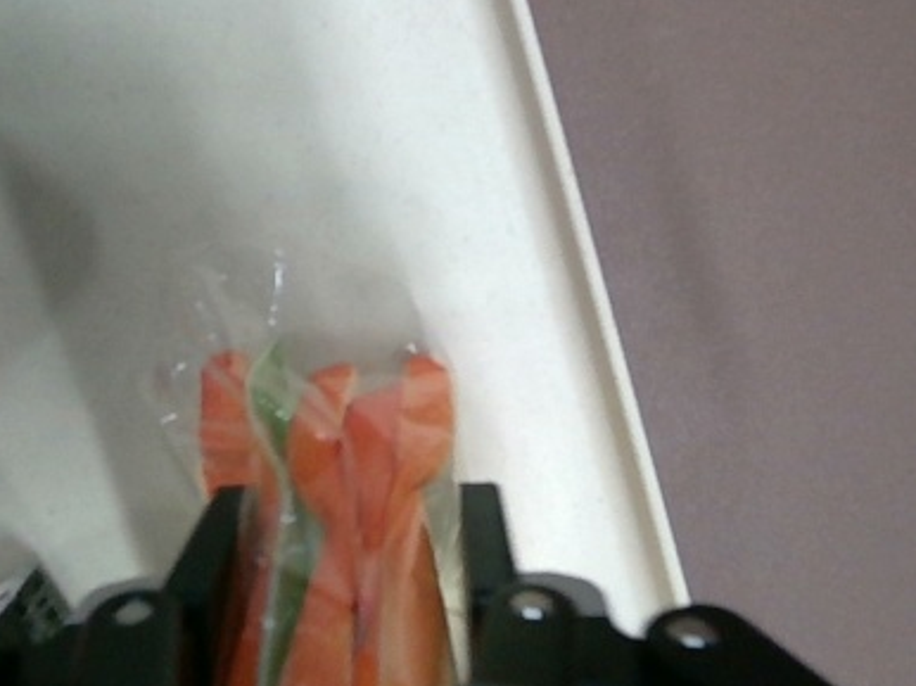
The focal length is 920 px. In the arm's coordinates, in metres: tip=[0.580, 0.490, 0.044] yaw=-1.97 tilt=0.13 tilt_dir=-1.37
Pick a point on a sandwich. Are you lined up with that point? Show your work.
Sandwich: pixel (326, 554)
Going straight down, the gripper lands at: (363, 524)
Error right in the picture ≈ -0.007 m
Error up in the picture ≈ 0.000 m
Picture right, in the arm's axes = (cos(yaw), sin(yaw)) = (cos(-1.97), sin(-1.97)) = (-0.389, -0.921)
Picture up, in the arm's axes = (-sin(yaw), cos(yaw)) = (0.921, -0.389)
Move = error right × picture right + error up × picture up = -0.007 × (-0.389, -0.921) + 0.000 × (0.921, -0.389) = (0.003, 0.006) m
Goal = tip + move = (0.580, 0.490) + (0.003, 0.006) = (0.583, 0.496) m
Length of the move = √(0.003² + 0.006²) = 0.007 m
Lined up (within 0.02 m)? 0.007 < 0.02, so yes
